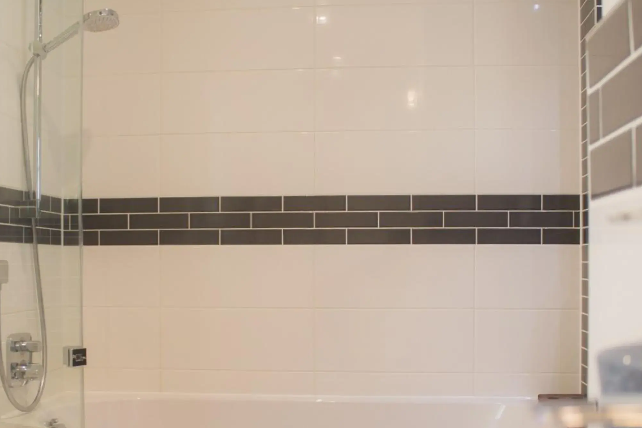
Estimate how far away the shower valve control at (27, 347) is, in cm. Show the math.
Edge pixels: (10, 347), (40, 346)
True size ≈ 8.2 cm
Apparent size = √((40 − 10)² + (347 − 346)²) = 30 px
Focal length ≈ 620 px
Depth = focal length × true size ÷ apparent size = 620 × 8.2 ÷ 30 = 169.5 cm
